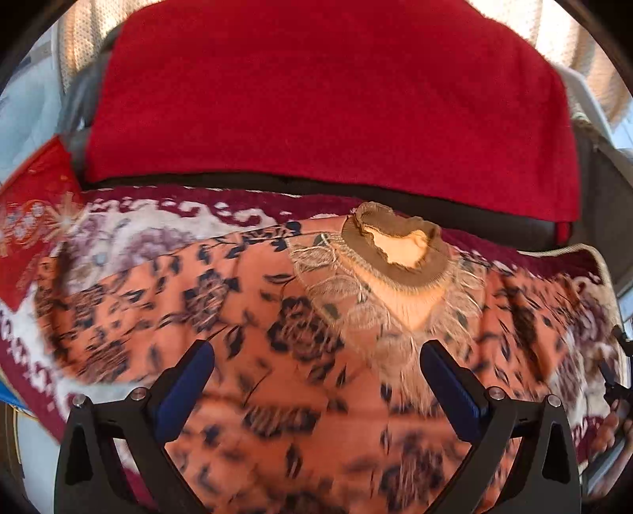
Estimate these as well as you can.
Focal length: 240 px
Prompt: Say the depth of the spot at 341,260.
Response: 26.9 cm.

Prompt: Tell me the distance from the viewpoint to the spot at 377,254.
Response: About 27.3 cm from the camera.

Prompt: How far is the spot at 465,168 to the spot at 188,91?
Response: Looks like 53.2 cm.

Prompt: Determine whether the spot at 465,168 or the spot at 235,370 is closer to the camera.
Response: The nearer one is the spot at 235,370.

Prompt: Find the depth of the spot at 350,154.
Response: 36.0 cm or so.

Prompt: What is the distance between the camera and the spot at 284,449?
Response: About 15.8 cm.

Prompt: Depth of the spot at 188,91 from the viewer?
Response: 31.7 cm, roughly.

